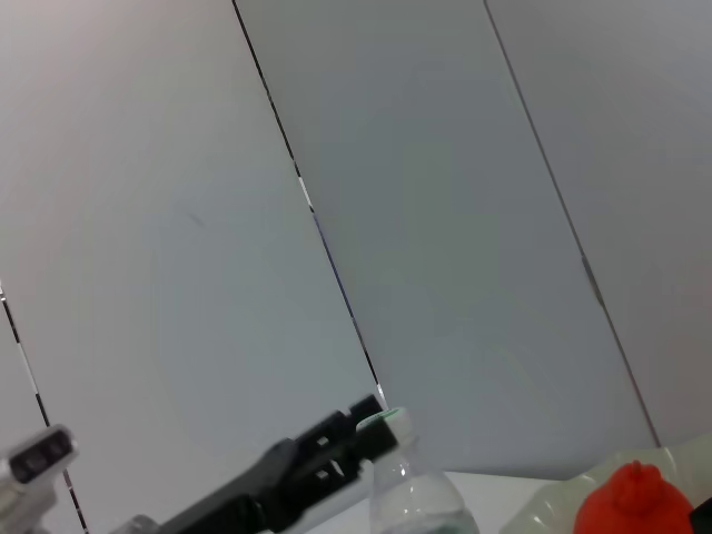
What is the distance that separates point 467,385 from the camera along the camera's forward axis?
78.6 centimetres

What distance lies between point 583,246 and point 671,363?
12.3 centimetres

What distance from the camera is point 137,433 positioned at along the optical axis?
80.0cm

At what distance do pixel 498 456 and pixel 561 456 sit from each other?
0.308ft

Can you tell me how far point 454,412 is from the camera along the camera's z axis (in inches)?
32.25

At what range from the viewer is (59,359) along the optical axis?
78.0 centimetres

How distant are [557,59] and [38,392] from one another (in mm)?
646

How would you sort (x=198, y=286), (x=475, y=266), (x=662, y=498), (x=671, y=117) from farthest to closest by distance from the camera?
(x=198, y=286) → (x=475, y=266) → (x=671, y=117) → (x=662, y=498)

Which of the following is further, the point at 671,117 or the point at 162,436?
the point at 162,436

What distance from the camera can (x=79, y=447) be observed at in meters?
0.767

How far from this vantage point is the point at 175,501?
80.0cm

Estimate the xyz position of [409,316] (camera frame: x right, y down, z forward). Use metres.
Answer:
(0.058, 0.060, 0.846)

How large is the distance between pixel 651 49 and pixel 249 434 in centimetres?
62.3

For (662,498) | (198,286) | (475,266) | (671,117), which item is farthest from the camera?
(198,286)

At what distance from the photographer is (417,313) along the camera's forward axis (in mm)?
831

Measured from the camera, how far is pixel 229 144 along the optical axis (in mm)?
939

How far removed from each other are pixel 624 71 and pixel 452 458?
507 millimetres

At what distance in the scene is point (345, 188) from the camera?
897mm

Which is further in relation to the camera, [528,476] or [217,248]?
[217,248]

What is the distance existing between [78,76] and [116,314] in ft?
1.015

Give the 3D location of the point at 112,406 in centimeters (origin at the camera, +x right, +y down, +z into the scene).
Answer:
(-29.3, 16.2, 79.4)

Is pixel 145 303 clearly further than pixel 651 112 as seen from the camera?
Yes

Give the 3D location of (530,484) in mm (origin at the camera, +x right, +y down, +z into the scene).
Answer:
(173, 225, 707)
